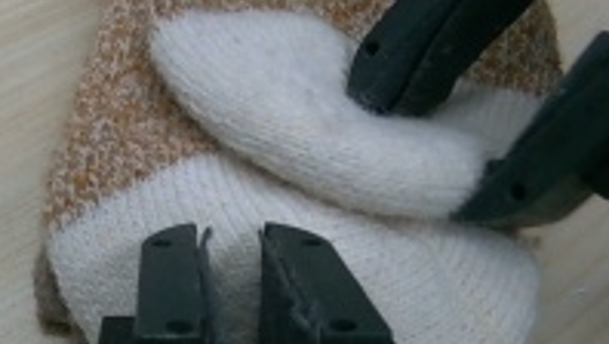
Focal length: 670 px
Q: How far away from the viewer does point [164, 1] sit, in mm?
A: Approximately 147 mm
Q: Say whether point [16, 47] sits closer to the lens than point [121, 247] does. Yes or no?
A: No
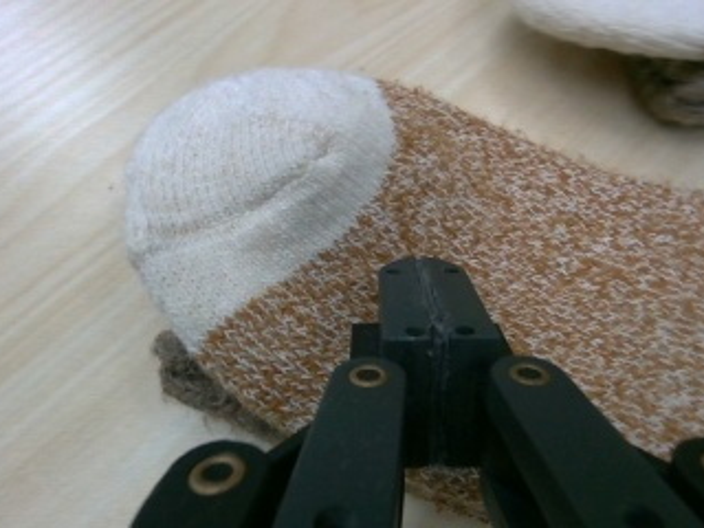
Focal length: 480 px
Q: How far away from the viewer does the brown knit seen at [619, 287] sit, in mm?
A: Approximately 111 mm
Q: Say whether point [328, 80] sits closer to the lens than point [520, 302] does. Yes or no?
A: No
